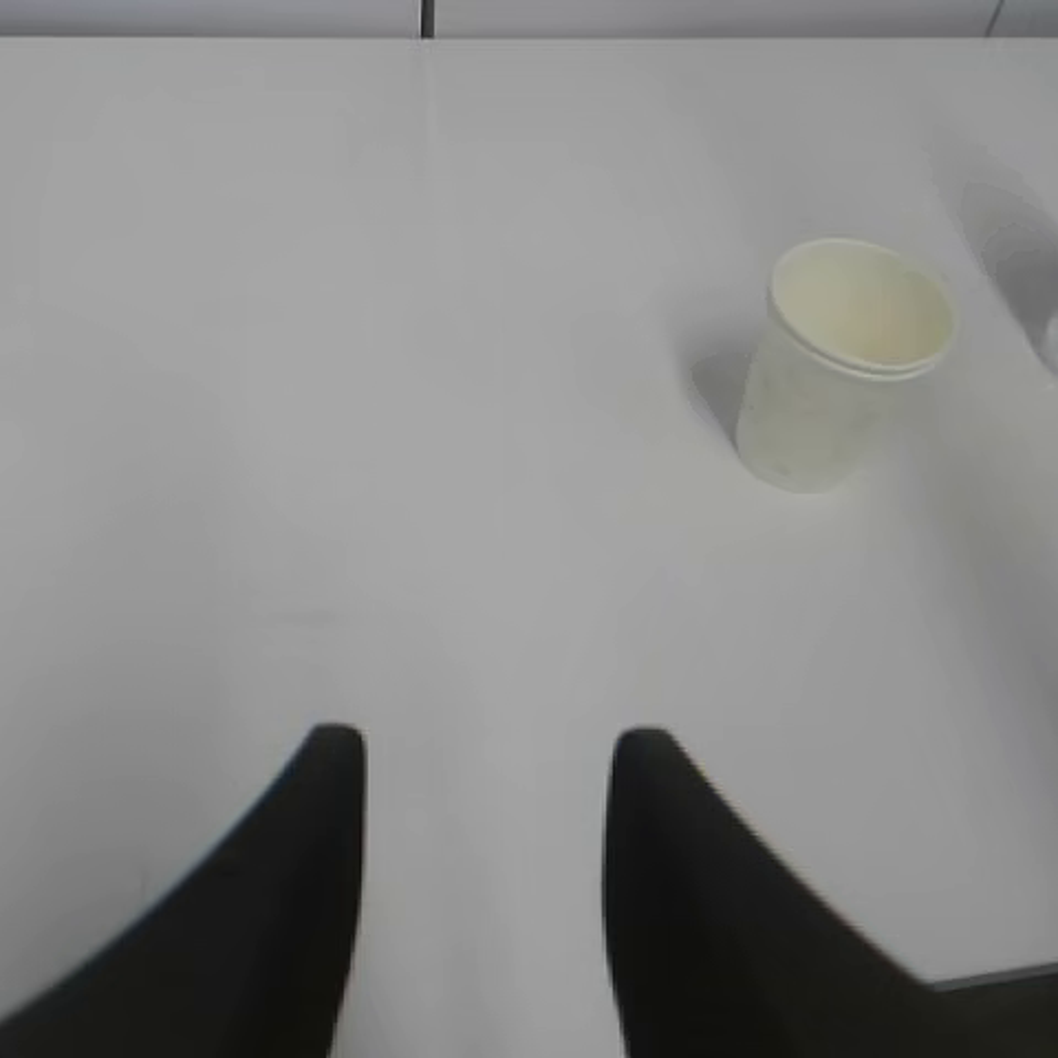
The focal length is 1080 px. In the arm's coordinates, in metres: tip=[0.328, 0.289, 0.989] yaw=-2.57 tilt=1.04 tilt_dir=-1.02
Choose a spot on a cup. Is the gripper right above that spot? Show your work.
Cup: pixel (836, 362)
Spot straight below the gripper: below the picture
Error right in the picture ≈ 0.128 m
Error up in the picture ≈ 0.227 m
Picture right, in the arm's axes = (cos(yaw), sin(yaw)) = (cos(-2.57), sin(-2.57)) = (-0.841, -0.541)
Picture up, in the arm's axes = (-sin(yaw), cos(yaw)) = (0.541, -0.841)
Move = error right · picture right + error up · picture up = 0.128 · (-0.841, -0.541) + 0.227 · (0.541, -0.841) = (0.015, -0.260) m
New position = tip + move = (0.328, 0.289) + (0.015, -0.260) = (0.343, 0.029) m
Distance to move = √(0.015² + (-0.260)²) = 0.260 m
Lined up (within 0.02 m)? 0.260 ≥ 0.02, so no
